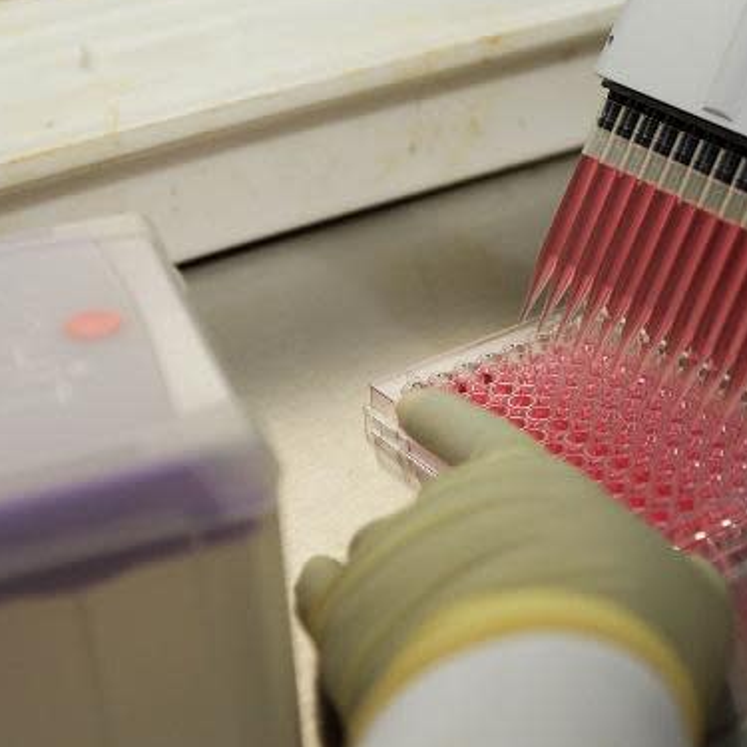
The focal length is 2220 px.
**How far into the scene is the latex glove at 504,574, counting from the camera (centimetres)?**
around 57.4 centimetres

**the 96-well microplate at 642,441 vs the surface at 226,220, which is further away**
the surface at 226,220

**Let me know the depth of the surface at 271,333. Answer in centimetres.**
around 81.9 centimetres

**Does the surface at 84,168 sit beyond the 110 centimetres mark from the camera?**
no

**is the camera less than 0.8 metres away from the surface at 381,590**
yes

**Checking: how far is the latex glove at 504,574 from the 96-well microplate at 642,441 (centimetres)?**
around 14.4 centimetres

